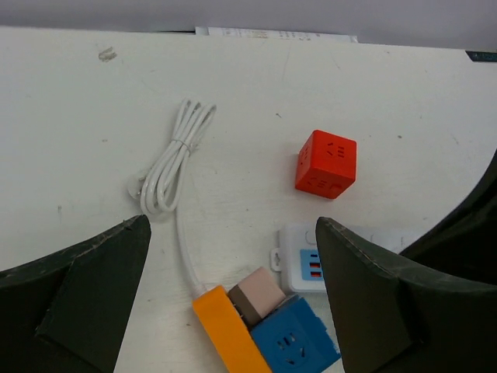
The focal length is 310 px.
**Question:** If a robot sorting these two by position mixed up its rule and ordered them right-to-left instead of left-to-right, which comes first, the tied coil or the beige-pink adapter?
(1) the tied coil
(2) the beige-pink adapter
**Answer:** 2

**Question:** If a robot mixed up left and right and fetched what it thought was the left one of the orange socket bar and the red socket cube located at (326, 163) in this image, which would it bring, the red socket cube located at (326, 163) or the orange socket bar?
(1) the orange socket bar
(2) the red socket cube
**Answer:** 2

**Question:** With x increasing rightward in the image, would sorting the list [the tied coil, the beige-pink adapter] by descending x leave it unchanged?
(1) no
(2) yes
**Answer:** 1

**Question:** With x increasing toward the image's left edge, which of the red socket cube located at (326, 163) or the orange socket bar has the smaller x?
(1) the red socket cube
(2) the orange socket bar
**Answer:** 1

